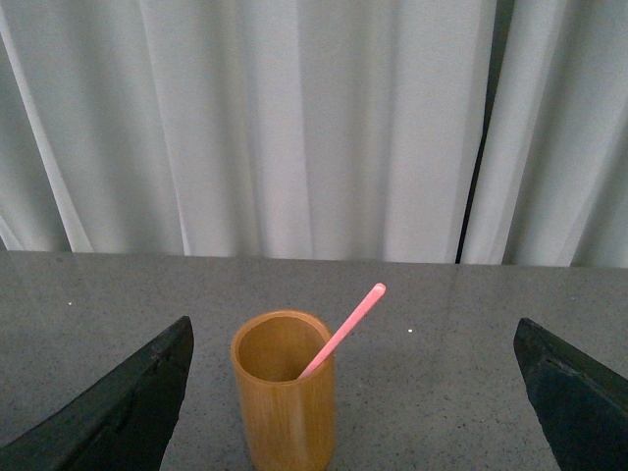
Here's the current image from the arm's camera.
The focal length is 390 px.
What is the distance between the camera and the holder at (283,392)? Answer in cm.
Estimated at 27.6 cm.
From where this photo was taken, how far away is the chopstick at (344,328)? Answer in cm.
26.1 cm from the camera.
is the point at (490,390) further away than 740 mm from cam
no
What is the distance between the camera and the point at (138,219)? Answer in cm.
The camera is 68.0 cm from the point at (138,219).
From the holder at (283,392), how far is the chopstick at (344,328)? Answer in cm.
It's about 6.6 cm.
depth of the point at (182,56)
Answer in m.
About 0.499 m.
